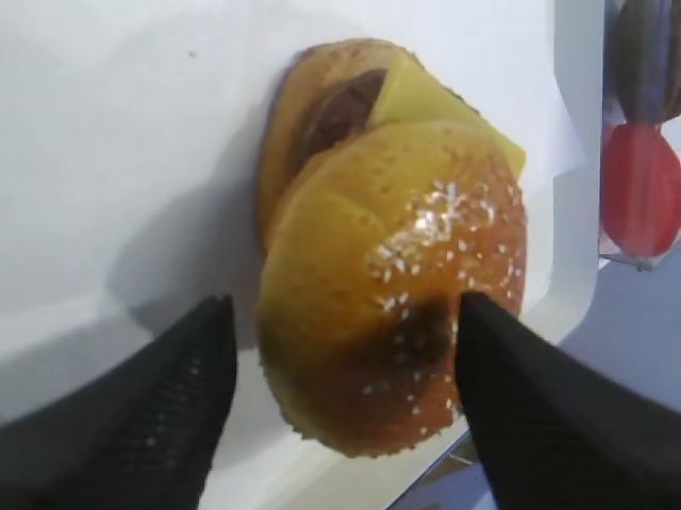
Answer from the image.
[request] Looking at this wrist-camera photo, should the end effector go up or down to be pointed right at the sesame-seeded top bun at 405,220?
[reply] up
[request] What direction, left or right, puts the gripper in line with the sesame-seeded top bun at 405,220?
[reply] right
